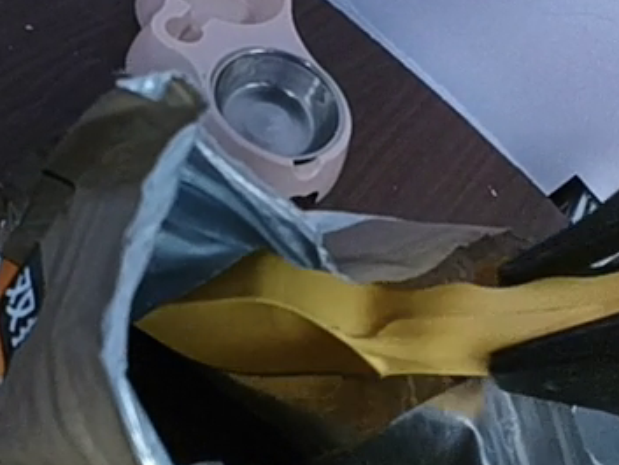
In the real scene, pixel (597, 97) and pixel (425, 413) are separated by 57.4 centimeters, point to point.
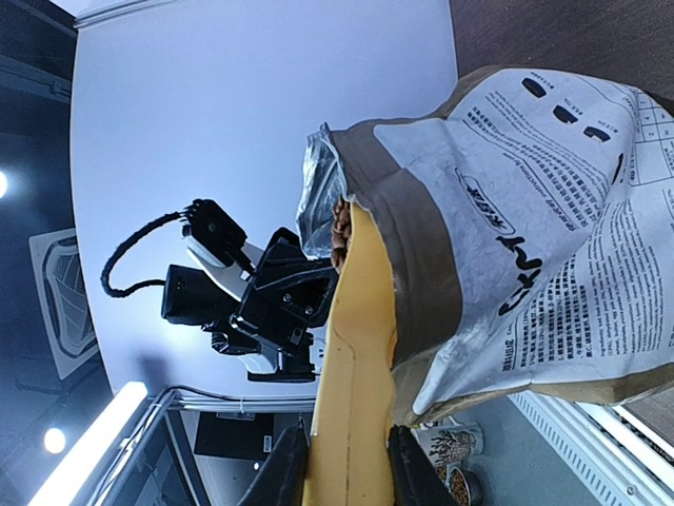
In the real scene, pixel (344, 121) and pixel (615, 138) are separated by 66.1 centimeters, point to point.
